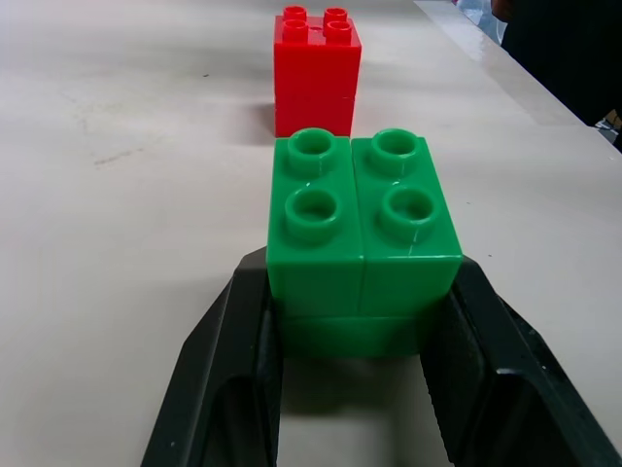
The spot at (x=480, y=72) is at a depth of 181 mm.
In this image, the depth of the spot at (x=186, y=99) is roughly 145 mm.
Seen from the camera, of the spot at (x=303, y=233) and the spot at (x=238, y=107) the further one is the spot at (x=238, y=107).
